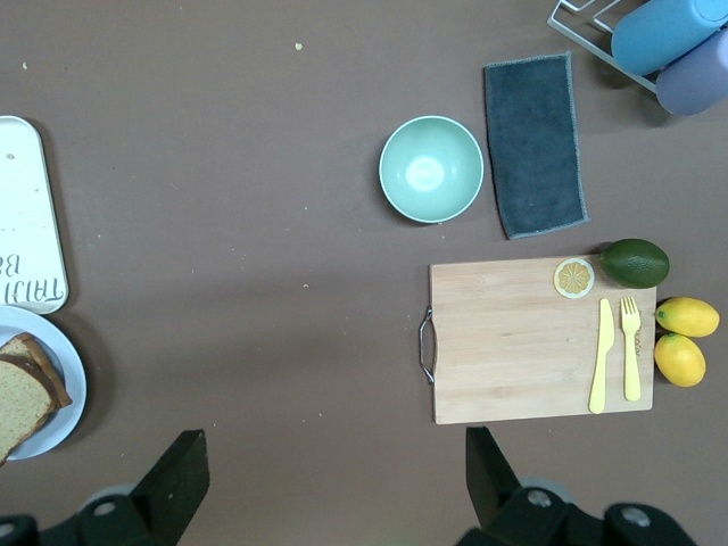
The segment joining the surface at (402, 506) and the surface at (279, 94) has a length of 24.7in.
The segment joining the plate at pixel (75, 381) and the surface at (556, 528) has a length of 26.9in.
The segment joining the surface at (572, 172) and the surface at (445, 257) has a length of 8.4in.
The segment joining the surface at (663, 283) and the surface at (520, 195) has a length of 10.1in.
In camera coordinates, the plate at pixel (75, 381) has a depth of 23.8in.
